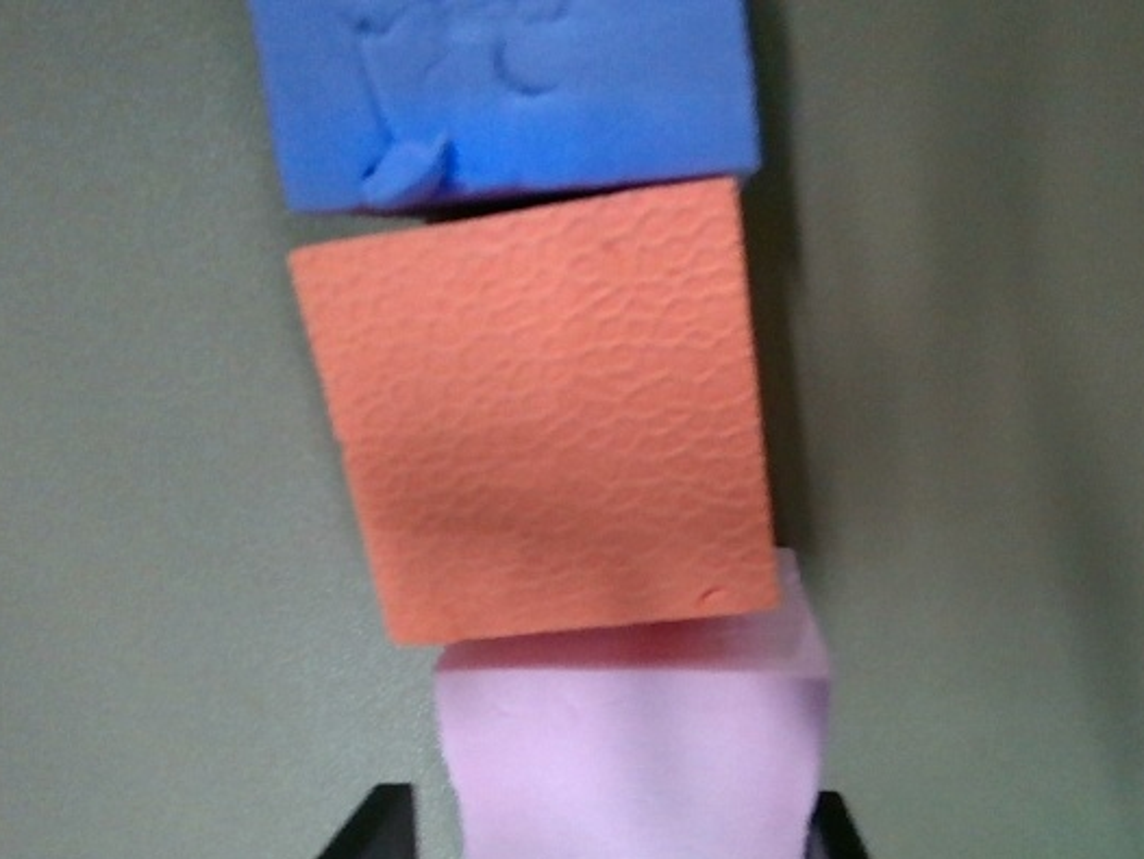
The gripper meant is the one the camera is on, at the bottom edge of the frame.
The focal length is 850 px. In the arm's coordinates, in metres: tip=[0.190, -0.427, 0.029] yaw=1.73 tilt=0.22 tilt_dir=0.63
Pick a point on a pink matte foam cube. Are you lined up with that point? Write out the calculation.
Pink matte foam cube: pixel (627, 810)
Spot straight below the gripper: (608, 849)
Gap right in the picture ~ 0.003 m
Gap up in the picture ~ 0.025 m
Picture right, in the arm's axes = (cos(yaw), sin(yaw)) = (cos(1.73), sin(1.73)) = (-0.159, 0.987)
Picture up, in the arm's axes = (-sin(yaw), cos(yaw)) = (-0.987, -0.159)
Move = gap right * picture right + gap up * picture up = 0.003 * (-0.159, 0.987) + 0.025 * (-0.987, -0.159) = (-0.025, -0.001) m
New position = tip + move = (0.190, -0.427) + (-0.025, -0.001) = (0.165, -0.428) m
Distance to move = sqrt((-0.025)**2 + (-0.001)**2) = 0.025 m
Lined up (within 0.02 m)? 0.025 >= 0.02, so no
